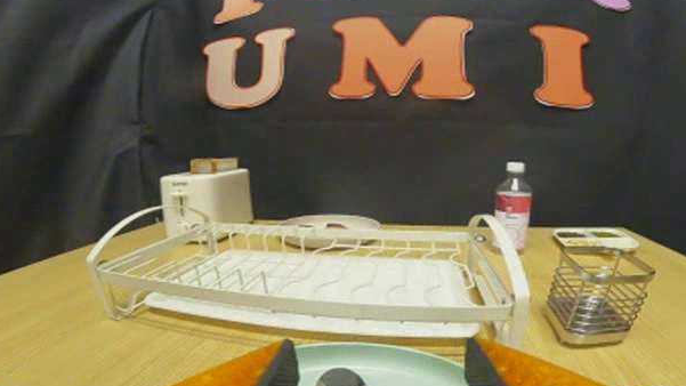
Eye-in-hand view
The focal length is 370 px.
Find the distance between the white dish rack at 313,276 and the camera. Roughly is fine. 51 cm.
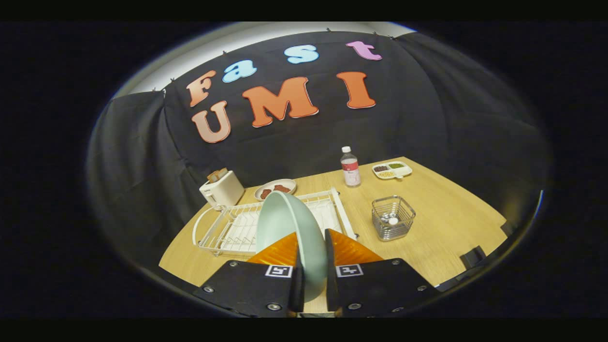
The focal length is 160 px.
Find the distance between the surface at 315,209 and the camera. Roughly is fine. 49 cm.
